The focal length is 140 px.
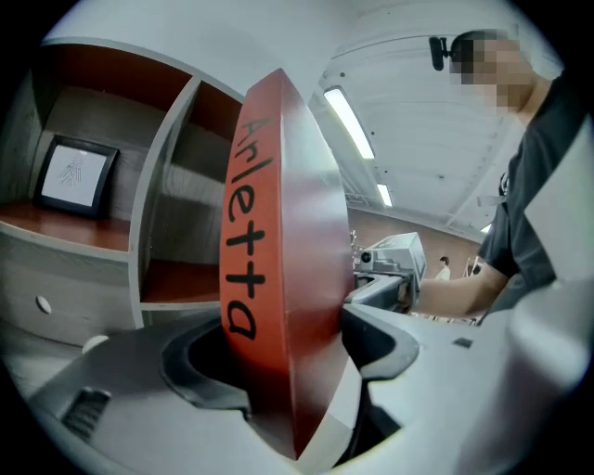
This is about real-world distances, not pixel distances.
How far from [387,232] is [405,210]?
3.085ft

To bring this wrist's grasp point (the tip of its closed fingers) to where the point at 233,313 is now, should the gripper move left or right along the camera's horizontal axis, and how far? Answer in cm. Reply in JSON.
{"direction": "left", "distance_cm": 3.4}

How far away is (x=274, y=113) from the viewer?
0.253ft

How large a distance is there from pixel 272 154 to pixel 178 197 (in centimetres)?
25.0

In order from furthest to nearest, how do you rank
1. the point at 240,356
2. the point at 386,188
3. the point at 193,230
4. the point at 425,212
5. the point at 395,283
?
the point at 425,212 → the point at 386,188 → the point at 193,230 → the point at 395,283 → the point at 240,356

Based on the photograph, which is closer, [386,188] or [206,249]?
[206,249]

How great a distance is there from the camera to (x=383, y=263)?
0.590 ft

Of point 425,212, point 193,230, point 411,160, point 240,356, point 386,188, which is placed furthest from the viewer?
point 425,212

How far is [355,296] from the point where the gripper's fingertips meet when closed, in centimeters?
4.5

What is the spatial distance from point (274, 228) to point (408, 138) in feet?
8.611

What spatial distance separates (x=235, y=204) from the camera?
0.209 ft

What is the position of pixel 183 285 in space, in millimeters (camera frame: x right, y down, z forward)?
(-183, 78, 184)

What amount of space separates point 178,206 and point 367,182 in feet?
12.765

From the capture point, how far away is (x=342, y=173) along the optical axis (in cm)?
329.9

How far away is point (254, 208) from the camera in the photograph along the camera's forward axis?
6.4cm

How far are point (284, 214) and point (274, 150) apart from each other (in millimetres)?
38

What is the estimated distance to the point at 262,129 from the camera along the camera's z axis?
3.05 inches

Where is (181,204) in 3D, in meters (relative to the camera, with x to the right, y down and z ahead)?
(-0.217, -0.062, 0.218)

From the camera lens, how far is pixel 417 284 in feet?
0.473

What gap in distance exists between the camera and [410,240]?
6.45 inches

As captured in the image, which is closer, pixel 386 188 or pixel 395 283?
pixel 395 283

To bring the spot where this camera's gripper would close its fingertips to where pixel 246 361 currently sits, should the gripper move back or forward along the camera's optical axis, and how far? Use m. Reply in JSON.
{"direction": "back", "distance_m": 0.050}

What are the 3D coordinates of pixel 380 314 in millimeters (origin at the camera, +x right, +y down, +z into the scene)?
(57, 53, 79)

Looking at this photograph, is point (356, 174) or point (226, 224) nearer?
point (226, 224)

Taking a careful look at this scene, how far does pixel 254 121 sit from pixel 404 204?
466.1cm

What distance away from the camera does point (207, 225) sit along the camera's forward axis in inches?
10.62

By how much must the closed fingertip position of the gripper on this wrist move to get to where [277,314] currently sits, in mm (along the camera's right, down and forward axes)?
(-14, -27, -66)
